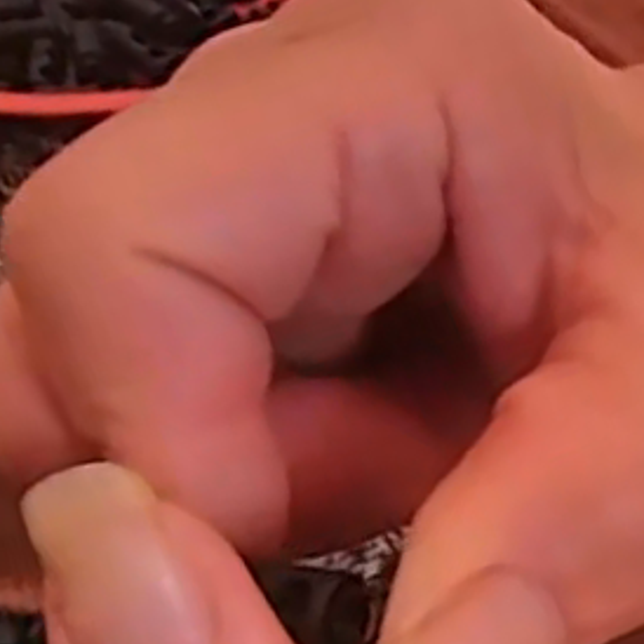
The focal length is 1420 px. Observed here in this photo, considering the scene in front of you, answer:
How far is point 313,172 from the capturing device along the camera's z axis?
0.14 meters

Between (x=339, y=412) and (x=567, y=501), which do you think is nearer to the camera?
(x=567, y=501)

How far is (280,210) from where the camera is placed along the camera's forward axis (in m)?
0.14

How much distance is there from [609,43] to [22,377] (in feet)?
1.00

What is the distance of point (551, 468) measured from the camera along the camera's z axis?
0.418 ft

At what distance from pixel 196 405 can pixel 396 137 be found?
1.27 inches

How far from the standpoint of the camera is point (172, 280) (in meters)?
0.13

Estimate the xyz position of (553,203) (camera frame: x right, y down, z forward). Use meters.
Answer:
(0.024, -0.012, 0.147)

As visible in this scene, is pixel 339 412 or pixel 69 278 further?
pixel 339 412

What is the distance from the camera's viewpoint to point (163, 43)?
39.7cm

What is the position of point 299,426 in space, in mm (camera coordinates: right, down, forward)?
(-2, 11, 152)

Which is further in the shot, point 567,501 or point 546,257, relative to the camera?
point 546,257

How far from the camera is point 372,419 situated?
0.15 metres

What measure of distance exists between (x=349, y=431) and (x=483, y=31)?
4.5 centimetres

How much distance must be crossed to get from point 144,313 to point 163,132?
1.7 cm

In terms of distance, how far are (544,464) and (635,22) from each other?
0.32 meters

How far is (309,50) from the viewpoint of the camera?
5.52 inches

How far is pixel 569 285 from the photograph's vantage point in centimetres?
14.7

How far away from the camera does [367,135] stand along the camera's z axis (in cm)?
13.7

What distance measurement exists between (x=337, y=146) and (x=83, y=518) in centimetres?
4.2

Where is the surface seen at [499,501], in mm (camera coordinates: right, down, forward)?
(16, 16, 127)
